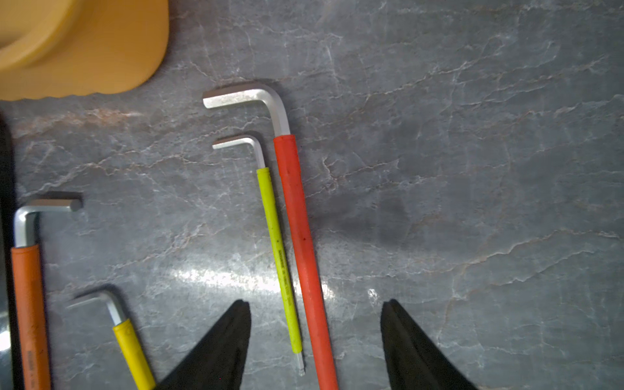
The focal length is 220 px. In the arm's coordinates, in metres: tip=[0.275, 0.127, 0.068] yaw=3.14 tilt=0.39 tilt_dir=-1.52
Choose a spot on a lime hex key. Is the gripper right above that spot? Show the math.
Lime hex key: at (239, 140)
Going straight down, the gripper lands at: (315, 268)
Error right in the picture ≈ -0.050 m
Error up in the picture ≈ 0.078 m
Picture right, in the arm's axes = (cos(yaw), sin(yaw)) = (cos(3.14), sin(3.14)) = (-1.000, 0.002)
Picture up, in the arm's axes = (-sin(yaw), cos(yaw)) = (-0.002, -1.000)
Move = error right × picture right + error up × picture up = -0.050 × (-1.000, 0.002) + 0.078 × (-0.002, -1.000) = (0.050, -0.078) m
Target = tip + move = (0.275, 0.127) + (0.050, -0.078) = (0.325, 0.049) m
Length of the move = √(0.050² + (-0.078)²) = 0.093 m
Lined up (within 0.02 m)? 0.093 ≥ 0.02, so no
